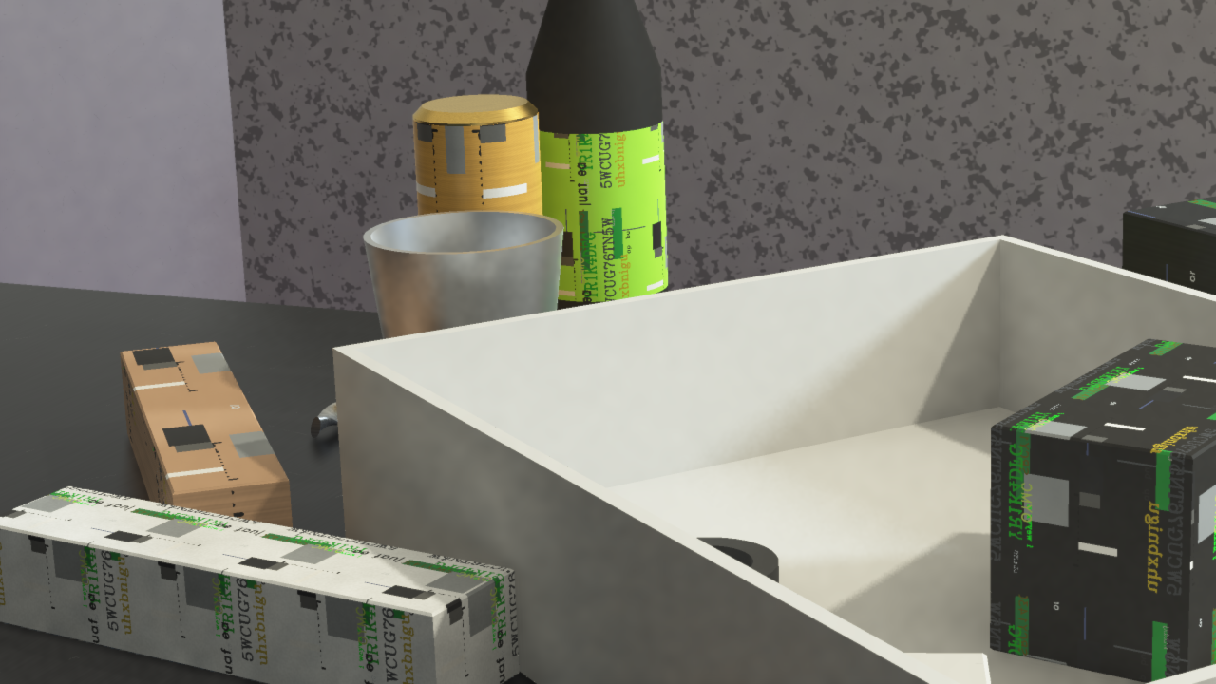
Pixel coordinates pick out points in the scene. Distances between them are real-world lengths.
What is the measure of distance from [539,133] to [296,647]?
1.201ft

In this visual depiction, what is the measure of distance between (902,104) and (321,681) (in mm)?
795

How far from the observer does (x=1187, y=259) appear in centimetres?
102.4

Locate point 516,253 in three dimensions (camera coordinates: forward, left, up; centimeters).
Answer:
(94.0, 3.5, 3.4)

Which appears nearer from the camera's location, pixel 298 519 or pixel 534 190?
pixel 298 519

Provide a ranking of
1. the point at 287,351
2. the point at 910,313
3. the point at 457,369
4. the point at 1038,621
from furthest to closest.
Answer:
the point at 287,351 → the point at 910,313 → the point at 457,369 → the point at 1038,621

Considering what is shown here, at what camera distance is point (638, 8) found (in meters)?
1.53

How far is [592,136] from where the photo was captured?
1.06 meters

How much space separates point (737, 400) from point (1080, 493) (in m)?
0.24

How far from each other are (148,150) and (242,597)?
124.39 inches

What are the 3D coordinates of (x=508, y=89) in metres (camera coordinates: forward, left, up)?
(1.581, 0.064, 0.162)

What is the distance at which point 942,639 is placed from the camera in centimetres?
78.7

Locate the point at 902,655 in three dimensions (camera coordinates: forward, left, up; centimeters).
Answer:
(59.0, -7.1, -7.5)

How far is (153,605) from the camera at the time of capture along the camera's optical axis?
80.0 cm

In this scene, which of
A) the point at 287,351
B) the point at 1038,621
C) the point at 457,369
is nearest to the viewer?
the point at 1038,621

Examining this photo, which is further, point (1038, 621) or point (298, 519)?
point (298, 519)

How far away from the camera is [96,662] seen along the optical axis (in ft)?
2.64

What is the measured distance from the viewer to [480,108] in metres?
1.02

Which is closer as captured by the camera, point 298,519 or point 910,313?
point 298,519

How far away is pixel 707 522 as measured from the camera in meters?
0.91

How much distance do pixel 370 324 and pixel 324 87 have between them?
453 millimetres

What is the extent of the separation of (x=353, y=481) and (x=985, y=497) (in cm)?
23.6

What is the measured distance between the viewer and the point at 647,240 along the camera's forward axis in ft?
3.56
